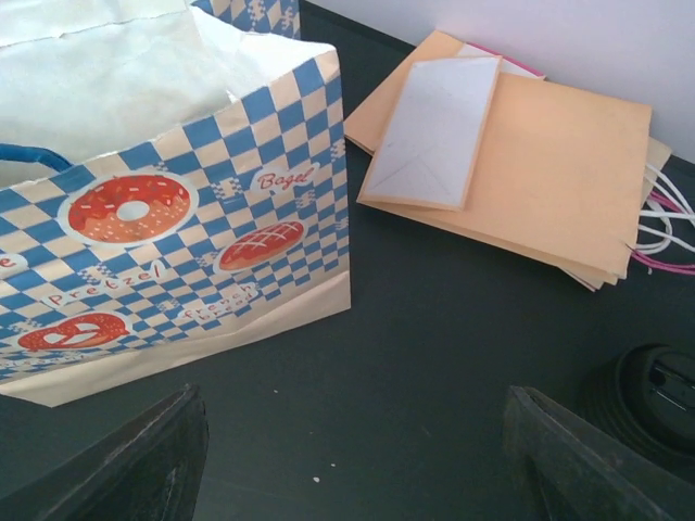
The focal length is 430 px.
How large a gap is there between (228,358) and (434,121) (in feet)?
1.043

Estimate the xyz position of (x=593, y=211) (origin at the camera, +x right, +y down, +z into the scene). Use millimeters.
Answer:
(245, -50, 413)

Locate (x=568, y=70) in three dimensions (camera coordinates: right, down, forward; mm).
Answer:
(265, -225, 494)

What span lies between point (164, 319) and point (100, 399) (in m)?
0.178

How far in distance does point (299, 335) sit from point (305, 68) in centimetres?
27.7

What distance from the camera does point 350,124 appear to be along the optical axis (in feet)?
1.578

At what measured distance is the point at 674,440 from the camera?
29.7 cm

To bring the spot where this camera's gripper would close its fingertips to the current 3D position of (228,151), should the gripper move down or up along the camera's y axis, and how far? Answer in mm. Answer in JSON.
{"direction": "up", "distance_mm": 77}

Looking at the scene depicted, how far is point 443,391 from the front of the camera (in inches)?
14.96

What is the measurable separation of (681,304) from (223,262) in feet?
1.455

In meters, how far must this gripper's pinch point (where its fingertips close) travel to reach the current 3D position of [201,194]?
0.123

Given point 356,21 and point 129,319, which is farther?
point 356,21

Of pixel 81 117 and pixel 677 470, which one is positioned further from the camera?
pixel 677 470

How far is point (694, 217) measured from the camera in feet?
1.452

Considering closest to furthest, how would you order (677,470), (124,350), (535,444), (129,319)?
(535,444) < (129,319) < (124,350) < (677,470)

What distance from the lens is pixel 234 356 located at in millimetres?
390

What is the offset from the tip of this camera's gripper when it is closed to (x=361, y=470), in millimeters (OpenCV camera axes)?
(12, 141, 258)

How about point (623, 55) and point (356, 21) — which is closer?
point (623, 55)

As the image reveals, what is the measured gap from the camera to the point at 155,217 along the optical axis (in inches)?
7.16

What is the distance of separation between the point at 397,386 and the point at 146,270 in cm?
25.1

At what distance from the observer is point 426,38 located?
55.9 centimetres

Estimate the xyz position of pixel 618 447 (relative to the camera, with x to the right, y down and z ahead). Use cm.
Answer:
(4.3, 2.9, 6.6)

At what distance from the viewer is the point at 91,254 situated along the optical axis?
182 millimetres

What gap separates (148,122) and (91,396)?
24.7 centimetres

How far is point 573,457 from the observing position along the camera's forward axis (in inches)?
2.80

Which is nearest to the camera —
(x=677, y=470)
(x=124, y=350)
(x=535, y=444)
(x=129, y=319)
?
(x=535, y=444)

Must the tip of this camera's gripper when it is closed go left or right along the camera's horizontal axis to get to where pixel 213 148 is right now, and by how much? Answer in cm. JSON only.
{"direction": "left", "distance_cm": 5.2}
